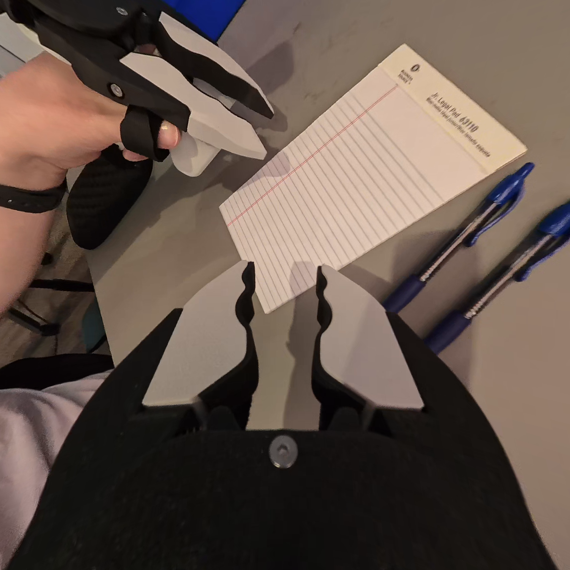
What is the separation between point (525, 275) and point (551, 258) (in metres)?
0.018

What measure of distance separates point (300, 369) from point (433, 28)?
279 mm

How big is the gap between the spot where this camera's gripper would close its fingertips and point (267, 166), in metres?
0.139

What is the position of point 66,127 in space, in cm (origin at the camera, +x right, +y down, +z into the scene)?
(-14.5, -10.4, 15.9)

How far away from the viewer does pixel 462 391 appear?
6.5 cm

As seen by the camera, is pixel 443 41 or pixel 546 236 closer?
pixel 546 236

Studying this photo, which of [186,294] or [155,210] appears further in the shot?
[155,210]

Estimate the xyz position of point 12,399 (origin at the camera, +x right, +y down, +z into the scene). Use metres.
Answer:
(-0.367, 0.154, 0.322)

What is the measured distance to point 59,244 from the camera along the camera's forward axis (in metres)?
2.059

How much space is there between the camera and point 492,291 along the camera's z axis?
5.37 inches

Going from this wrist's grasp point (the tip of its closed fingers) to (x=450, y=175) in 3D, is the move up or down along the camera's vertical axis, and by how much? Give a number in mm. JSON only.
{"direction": "up", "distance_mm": 64}

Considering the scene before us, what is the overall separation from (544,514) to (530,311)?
4.04 inches

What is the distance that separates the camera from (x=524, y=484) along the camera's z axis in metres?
0.126

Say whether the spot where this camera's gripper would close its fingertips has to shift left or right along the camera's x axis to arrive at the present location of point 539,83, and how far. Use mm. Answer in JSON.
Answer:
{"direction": "right", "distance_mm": 157}

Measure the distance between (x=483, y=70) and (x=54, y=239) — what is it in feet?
9.625

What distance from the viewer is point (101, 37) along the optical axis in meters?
0.129

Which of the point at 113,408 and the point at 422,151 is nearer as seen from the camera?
the point at 113,408

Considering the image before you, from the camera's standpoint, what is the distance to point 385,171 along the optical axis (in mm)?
181

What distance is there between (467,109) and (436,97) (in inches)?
0.94

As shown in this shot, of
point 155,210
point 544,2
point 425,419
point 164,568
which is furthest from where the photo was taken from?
point 155,210

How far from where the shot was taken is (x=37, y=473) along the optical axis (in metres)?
0.276

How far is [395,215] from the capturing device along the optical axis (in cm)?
17.3

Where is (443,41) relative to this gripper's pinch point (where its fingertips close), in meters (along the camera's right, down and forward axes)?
(0.117, -0.169, 0.033)

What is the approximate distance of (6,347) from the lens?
2.128m

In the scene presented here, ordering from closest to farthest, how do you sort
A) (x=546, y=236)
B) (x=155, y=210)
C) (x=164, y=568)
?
1. (x=164, y=568)
2. (x=546, y=236)
3. (x=155, y=210)

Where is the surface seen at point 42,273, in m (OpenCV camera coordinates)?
(-2.102, -0.102, 2.074)

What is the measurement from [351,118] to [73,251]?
2469 mm
